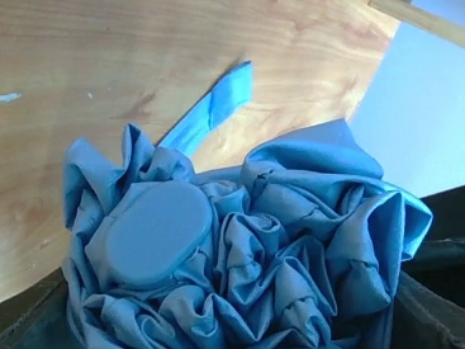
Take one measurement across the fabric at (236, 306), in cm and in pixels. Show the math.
Actual size: about 6.3 cm
Edges: (69, 306), (389, 306)
Apparent size = 389 - 69 = 320 px
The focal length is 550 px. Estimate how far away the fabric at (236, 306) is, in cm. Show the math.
Depth = focal length * actual size / apparent size = 550 * 6.3 / 320 = 10.8 cm
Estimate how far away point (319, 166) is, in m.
0.120
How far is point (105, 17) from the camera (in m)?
0.181
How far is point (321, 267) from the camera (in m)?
0.109
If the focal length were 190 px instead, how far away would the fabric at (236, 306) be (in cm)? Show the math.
Depth = focal length * actual size / apparent size = 190 * 6.3 / 320 = 3.7 cm
